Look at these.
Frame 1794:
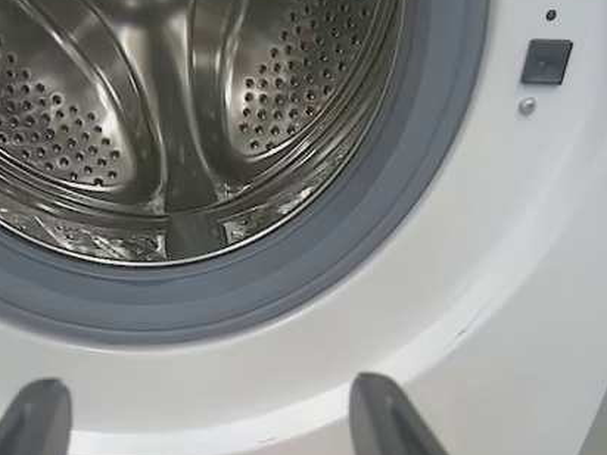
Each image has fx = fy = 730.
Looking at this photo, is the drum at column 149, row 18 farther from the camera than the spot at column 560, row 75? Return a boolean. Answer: true
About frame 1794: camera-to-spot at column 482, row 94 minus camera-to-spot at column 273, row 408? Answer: -6.8 centimetres
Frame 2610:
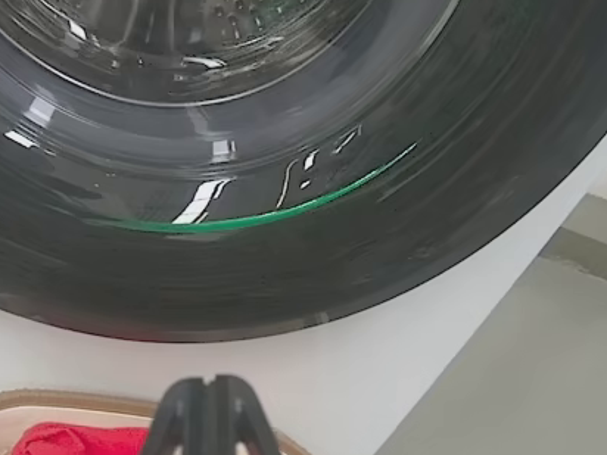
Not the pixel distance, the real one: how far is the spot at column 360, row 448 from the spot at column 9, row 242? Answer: 34.2 centimetres
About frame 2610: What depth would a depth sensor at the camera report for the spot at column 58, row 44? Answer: 41.3 centimetres
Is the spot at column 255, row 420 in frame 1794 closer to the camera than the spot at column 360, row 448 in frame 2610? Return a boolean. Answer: true
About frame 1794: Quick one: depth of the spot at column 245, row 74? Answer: 60.8 centimetres
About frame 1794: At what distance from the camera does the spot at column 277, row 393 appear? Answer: 45.7 centimetres
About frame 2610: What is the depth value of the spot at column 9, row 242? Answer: 39.3 centimetres
